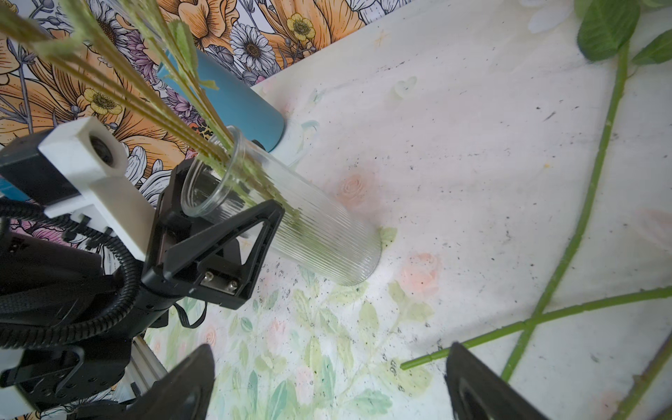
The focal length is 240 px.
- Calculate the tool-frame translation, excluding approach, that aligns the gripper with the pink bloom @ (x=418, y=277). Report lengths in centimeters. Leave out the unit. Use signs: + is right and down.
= [9.4, 7.8]
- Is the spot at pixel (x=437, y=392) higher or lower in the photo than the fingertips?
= lower
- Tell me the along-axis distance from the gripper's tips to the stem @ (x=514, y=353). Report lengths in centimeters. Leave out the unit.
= 6.3
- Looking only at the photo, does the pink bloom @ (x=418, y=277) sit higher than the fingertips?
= yes
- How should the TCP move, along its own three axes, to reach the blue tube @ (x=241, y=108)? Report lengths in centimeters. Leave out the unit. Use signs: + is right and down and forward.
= [-16.6, -6.5, 40.7]
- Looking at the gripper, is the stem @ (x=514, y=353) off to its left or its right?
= right
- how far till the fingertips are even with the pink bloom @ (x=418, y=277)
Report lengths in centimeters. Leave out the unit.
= 13.9
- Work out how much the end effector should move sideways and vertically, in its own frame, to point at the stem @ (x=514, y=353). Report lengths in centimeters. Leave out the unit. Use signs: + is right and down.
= [14.8, 8.7]
